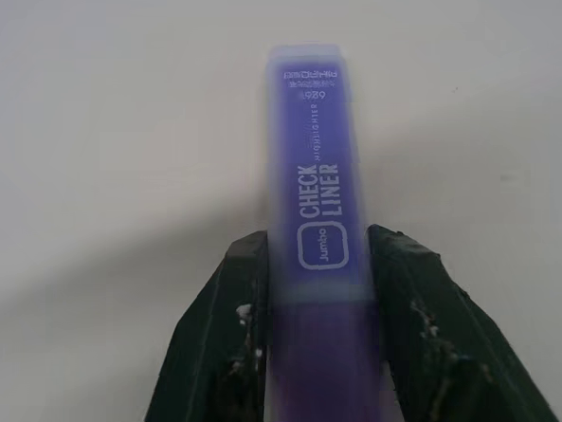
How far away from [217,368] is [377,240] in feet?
0.158

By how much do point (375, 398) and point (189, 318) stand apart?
44mm

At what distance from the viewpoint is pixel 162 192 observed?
0.112m

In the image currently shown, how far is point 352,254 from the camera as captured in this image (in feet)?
0.283

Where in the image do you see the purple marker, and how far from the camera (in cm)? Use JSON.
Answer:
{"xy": [317, 171], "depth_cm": 9.5}

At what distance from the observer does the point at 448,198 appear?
0.108 metres

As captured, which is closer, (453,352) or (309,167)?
(453,352)

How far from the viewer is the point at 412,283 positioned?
0.225 feet

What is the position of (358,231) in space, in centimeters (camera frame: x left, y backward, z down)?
(-1.8, -8.9, 0.5)

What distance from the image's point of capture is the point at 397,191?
4.41 inches

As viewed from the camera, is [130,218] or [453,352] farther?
[130,218]

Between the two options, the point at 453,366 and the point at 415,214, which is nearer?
the point at 453,366

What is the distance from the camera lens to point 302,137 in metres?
0.099

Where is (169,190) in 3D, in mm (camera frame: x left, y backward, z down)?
(34, -113, -6)

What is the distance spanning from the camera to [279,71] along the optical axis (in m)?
0.108

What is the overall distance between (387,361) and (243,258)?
3.9 centimetres

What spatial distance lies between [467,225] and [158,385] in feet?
0.293

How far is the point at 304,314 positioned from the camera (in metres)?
0.082
